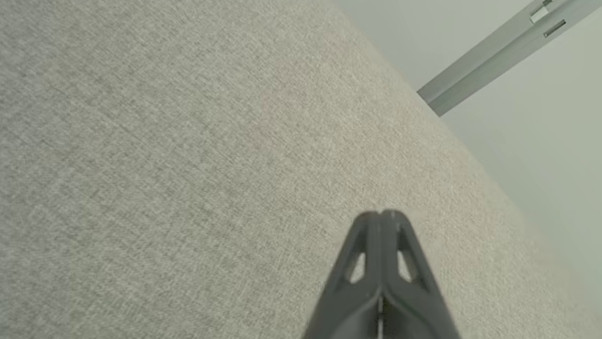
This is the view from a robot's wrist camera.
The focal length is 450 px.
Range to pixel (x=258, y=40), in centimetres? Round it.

26

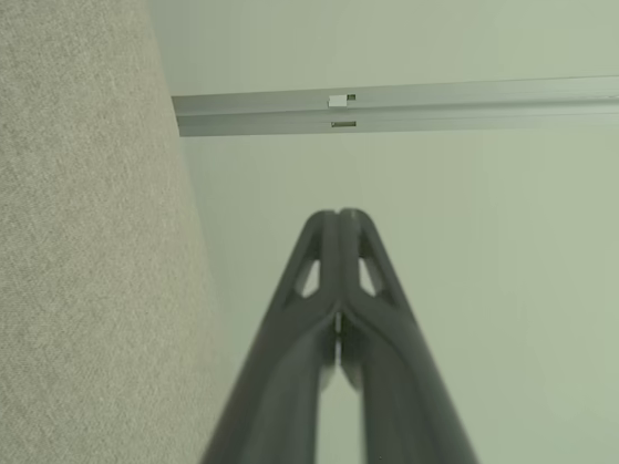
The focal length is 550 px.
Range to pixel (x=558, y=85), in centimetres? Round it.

69

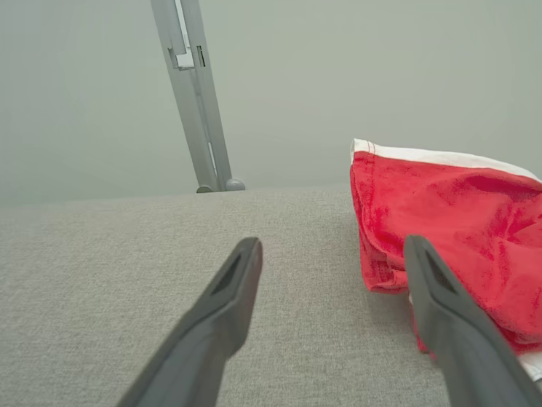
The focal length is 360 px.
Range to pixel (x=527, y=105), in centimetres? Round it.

58

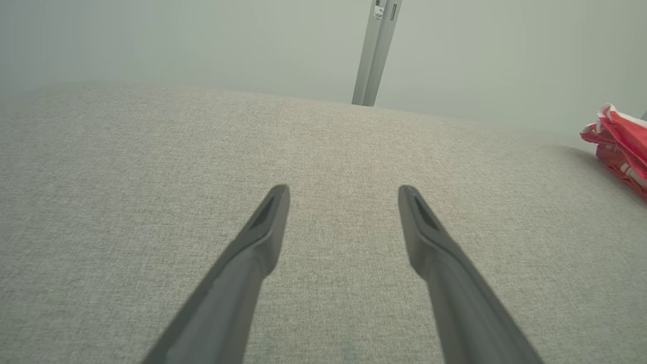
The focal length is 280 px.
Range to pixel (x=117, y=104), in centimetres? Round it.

31

